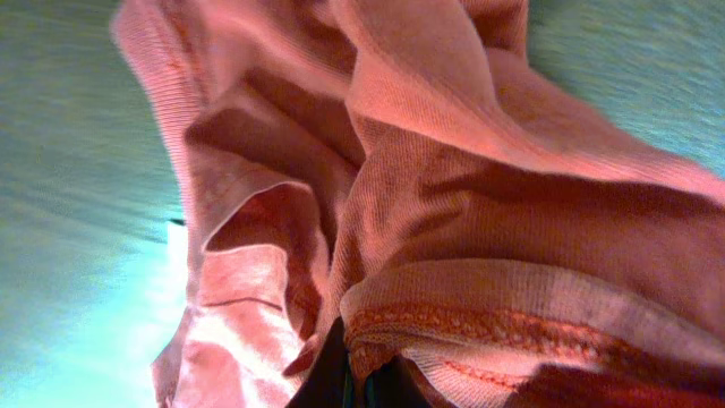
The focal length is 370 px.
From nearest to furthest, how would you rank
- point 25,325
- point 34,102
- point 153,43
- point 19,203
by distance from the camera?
1. point 153,43
2. point 34,102
3. point 19,203
4. point 25,325

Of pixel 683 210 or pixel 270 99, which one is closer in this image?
pixel 683 210

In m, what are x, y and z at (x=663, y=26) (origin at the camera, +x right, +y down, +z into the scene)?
(0.081, -0.048, 0.098)

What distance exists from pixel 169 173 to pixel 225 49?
59mm

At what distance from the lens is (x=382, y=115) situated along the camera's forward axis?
11.2 cm

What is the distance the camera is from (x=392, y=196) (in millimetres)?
114

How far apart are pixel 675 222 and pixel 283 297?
0.459ft

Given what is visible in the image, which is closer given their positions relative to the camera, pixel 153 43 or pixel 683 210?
pixel 683 210

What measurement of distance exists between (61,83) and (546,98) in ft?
0.601

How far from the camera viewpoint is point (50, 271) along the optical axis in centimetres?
19.9

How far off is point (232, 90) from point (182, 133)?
0.092ft

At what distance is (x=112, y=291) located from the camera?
0.194m

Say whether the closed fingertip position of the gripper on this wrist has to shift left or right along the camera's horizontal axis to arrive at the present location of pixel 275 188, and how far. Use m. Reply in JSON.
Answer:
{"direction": "left", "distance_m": 0.033}

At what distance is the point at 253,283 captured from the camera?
0.521 feet

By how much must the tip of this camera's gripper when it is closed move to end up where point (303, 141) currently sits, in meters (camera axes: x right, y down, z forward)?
(-0.022, -0.057, 0.041)

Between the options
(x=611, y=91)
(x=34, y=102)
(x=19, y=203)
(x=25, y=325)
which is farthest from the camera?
(x=25, y=325)

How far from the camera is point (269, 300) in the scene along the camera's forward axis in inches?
6.33

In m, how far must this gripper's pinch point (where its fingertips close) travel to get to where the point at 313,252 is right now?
0.058

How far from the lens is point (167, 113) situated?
0.143m

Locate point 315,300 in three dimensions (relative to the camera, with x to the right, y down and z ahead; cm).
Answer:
(-2.1, 4.1, 15.8)

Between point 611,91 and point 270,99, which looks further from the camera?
point 270,99

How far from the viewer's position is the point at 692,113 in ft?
0.342

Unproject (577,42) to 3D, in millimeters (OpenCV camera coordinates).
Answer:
(61, -46, 104)

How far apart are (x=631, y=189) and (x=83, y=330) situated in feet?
0.910

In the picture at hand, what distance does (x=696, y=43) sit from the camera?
0.321 feet

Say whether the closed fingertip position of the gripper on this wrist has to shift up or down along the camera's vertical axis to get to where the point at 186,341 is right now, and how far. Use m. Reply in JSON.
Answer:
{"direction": "down", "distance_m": 0.038}

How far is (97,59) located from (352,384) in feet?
0.505
